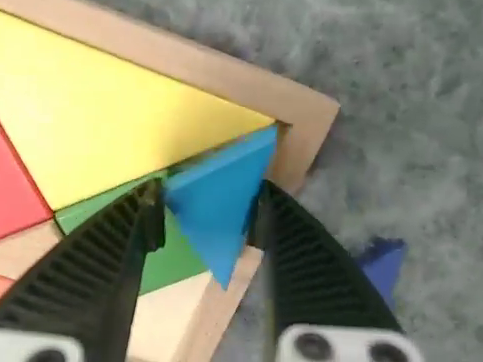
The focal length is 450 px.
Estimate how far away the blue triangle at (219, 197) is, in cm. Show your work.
Physical size ≈ 2.4 cm
Edge pixels: (165, 180), (251, 208)
Size in pixels = √((251 - 165)² + (208 - 180)²) = 90 px
Depth = focal length × physical size / size in pixels = 450 × 2.4 / 90 = 12.0 cm
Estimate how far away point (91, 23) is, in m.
0.116
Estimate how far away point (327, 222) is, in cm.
14.2
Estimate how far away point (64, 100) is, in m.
0.120
